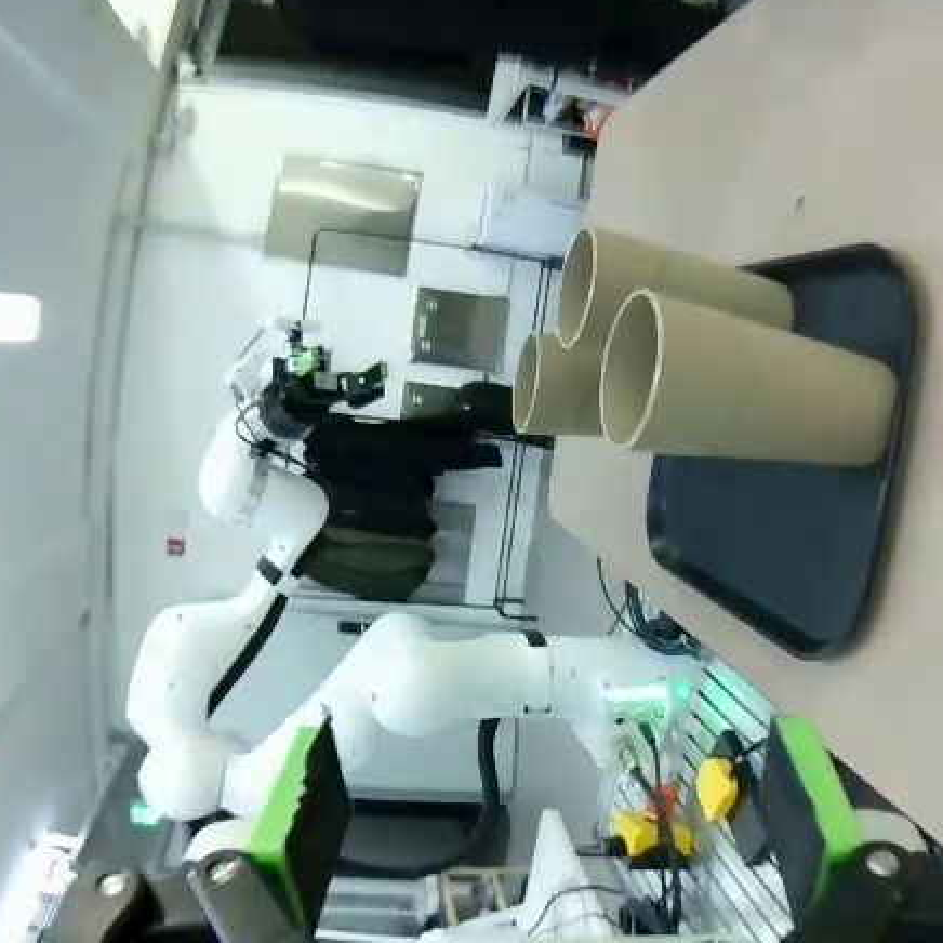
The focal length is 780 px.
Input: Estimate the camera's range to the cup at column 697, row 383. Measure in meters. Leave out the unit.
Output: 0.375
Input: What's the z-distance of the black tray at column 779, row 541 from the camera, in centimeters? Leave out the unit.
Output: 53.4
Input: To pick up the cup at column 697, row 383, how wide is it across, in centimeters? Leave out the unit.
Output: 7.2
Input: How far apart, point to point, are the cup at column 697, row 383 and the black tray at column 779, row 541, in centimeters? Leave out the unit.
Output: 20.1
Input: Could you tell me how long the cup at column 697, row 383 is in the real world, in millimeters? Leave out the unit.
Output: 169
